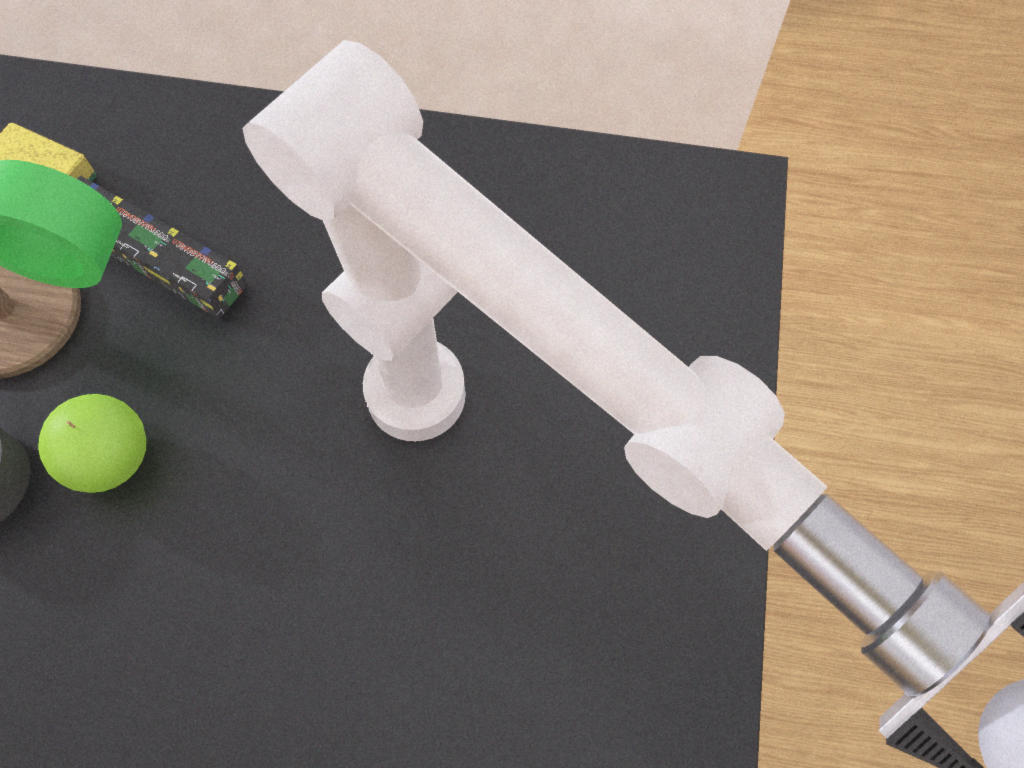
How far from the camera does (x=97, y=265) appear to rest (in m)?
0.711

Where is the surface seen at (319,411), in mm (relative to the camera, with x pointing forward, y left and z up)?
(801, 167, -24)

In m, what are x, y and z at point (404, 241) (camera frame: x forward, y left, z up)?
(0.500, 0.058, 0.077)

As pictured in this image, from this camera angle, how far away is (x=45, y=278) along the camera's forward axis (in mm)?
748

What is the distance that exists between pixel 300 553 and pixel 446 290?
26.7cm

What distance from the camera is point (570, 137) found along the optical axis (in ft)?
3.018

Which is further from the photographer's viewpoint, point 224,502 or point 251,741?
point 224,502

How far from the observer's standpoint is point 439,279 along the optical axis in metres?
0.620

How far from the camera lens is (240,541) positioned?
2.476 ft

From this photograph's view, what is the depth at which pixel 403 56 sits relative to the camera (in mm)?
1281

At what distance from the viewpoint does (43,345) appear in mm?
810

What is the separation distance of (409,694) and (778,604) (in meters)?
0.989

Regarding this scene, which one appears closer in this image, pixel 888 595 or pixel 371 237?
pixel 888 595

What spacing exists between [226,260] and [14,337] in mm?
197

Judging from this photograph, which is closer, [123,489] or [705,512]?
[705,512]

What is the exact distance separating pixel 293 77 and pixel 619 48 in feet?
1.596

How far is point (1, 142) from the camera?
0.876 metres
